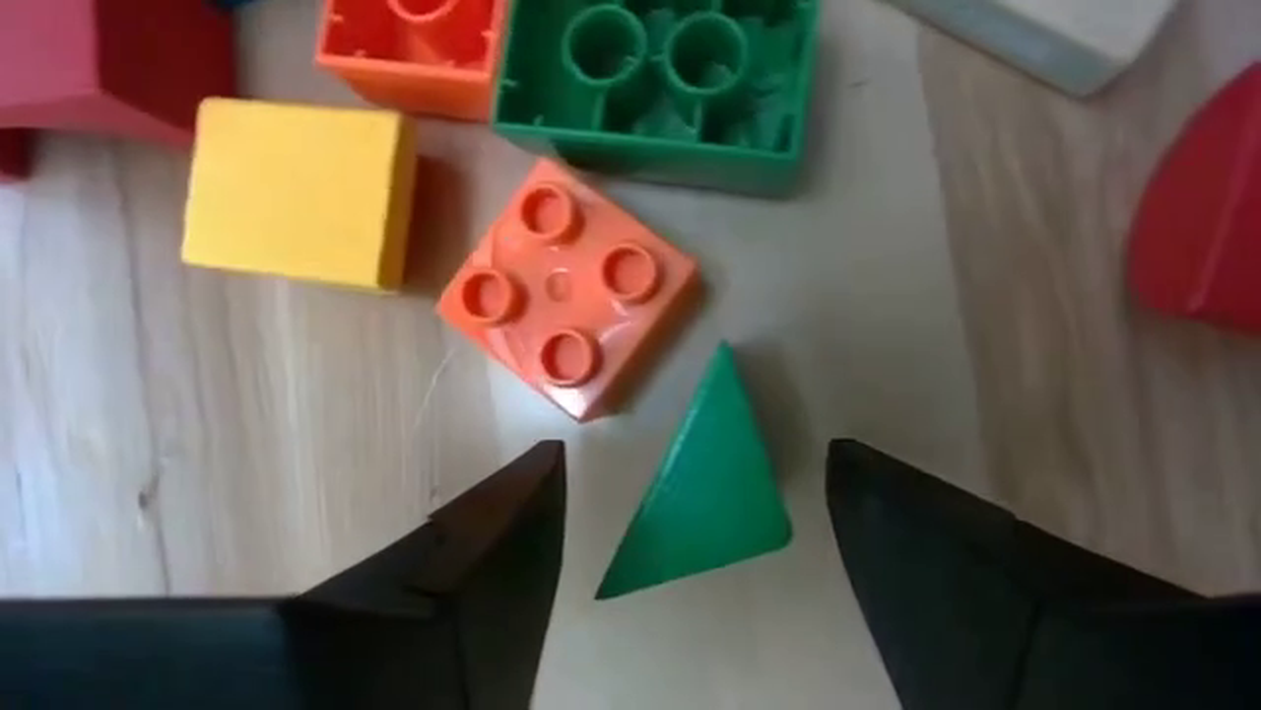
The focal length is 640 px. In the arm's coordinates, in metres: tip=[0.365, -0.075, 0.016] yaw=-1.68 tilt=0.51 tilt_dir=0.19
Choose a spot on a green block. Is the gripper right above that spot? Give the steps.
Green block: pixel (712, 519)
Where the gripper would land: (695, 471)
Error right in the picture ~ 0.005 m
Error up in the picture ~ -0.006 m
Picture right, in the arm's axes = (cos(yaw), sin(yaw)) = (cos(-1.68), sin(-1.68)) = (-0.109, -0.994)
Picture up, in the arm's axes = (-sin(yaw), cos(yaw)) = (0.994, -0.109)
Move = error right * picture right + error up * picture up = 0.005 * (-0.109, -0.994) + (-0.006) * (0.994, -0.109) = (-0.007, -0.004) m
New position = tip + move = (0.365, -0.075) + (-0.007, -0.004) = (0.358, -0.079) m
Length of the move = sqrt((-0.007)**2 + (-0.004)**2) = 0.008 m
Lined up (within 0.02 m)? 0.008 < 0.02, so yes
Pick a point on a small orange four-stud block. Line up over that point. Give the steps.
Small orange four-stud block: pixel (566, 292)
Where the gripper would land: (695, 471)
Error right in the picture ~ -0.018 m
Error up in the picture ~ 0.029 m
Picture right, in the arm's axes = (cos(yaw), sin(yaw)) = (cos(-1.68), sin(-1.68)) = (-0.109, -0.994)
Picture up, in the arm's axes = (-sin(yaw), cos(yaw)) = (0.994, -0.109)
Move = error right * picture right + error up * picture up = -0.018 * (-0.109, -0.994) + 0.029 * (0.994, -0.109) = (0.031, 0.015) m
New position = tip + move = (0.365, -0.075) + (0.031, 0.015) = (0.396, -0.060) m
Length of the move = sqrt(0.031**2 + 0.015**2) = 0.034 m
Lined up before moving (within 0.02 m)? 0.034 >= 0.02, so no
